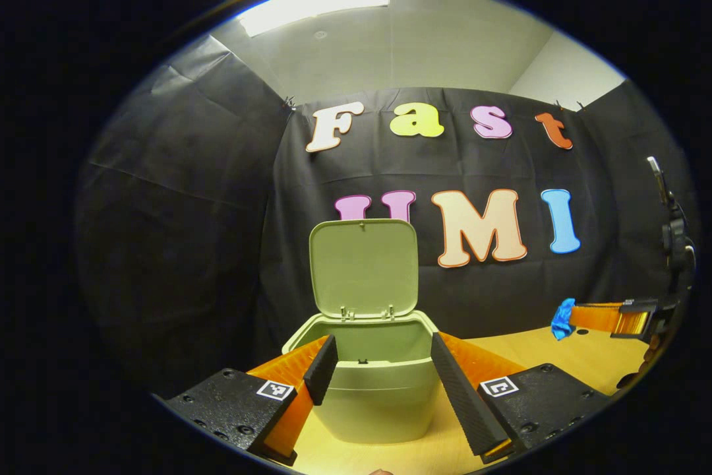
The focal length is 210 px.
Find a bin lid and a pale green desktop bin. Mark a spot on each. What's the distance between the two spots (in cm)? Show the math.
Bin lid: at (362, 249), depth ≈ 36.1 cm
Pale green desktop bin: at (394, 342), depth ≈ 36.0 cm
Gap in the image plane ≈ 21.1 cm
Depth gap = 36.1 - 36.0 = 0.1 cm
Total distance = sqrt(gap in the image plane^2 + depth gap^2) = sqrt(21.1^2 + 0.1^2) = 21.1 cm
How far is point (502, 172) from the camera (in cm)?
68.6
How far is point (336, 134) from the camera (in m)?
0.808
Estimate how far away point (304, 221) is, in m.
0.831
